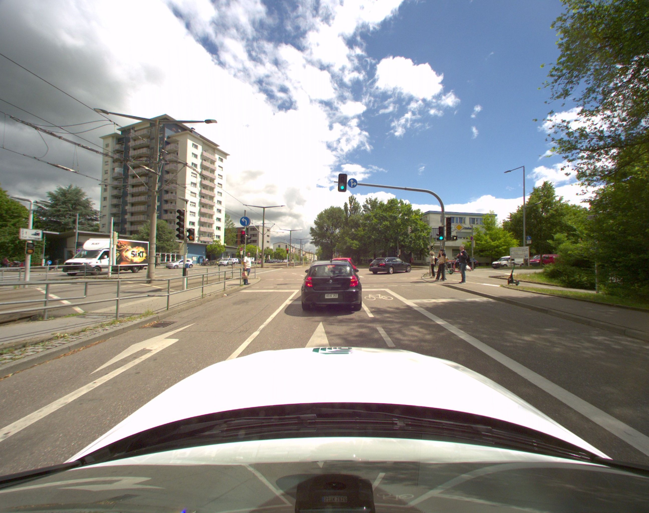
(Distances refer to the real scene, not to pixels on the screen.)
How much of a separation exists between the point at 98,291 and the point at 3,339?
829 cm

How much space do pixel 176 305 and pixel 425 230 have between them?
151 feet

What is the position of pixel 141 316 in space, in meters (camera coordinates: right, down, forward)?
(-4.59, 1.49, 5.94)

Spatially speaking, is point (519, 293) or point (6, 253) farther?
point (6, 253)

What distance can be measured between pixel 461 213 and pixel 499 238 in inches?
318

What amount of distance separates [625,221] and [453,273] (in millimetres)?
11106

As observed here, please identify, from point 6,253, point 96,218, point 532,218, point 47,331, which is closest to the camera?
point 47,331

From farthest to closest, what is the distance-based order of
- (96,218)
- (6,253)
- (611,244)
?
(96,218) > (6,253) > (611,244)

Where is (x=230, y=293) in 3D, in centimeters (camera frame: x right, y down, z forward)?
(-416, 159, 1028)

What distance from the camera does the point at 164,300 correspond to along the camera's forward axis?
28.2ft

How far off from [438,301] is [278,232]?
1317 inches

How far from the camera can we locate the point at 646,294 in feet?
23.2

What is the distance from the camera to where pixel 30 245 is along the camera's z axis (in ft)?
132

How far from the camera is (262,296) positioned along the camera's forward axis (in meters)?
9.52

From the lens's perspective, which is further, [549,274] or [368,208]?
[368,208]

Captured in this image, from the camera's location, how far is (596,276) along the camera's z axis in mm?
7917

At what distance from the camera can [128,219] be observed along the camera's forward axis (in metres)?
70.9

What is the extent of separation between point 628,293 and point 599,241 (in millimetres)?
1640

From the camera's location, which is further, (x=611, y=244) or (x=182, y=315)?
(x=611, y=244)

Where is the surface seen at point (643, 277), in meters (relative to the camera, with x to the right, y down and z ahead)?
(8.99, 0.64, 6.94)

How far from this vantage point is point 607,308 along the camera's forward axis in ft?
19.9

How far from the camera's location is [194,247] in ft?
213

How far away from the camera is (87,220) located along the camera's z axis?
210 ft
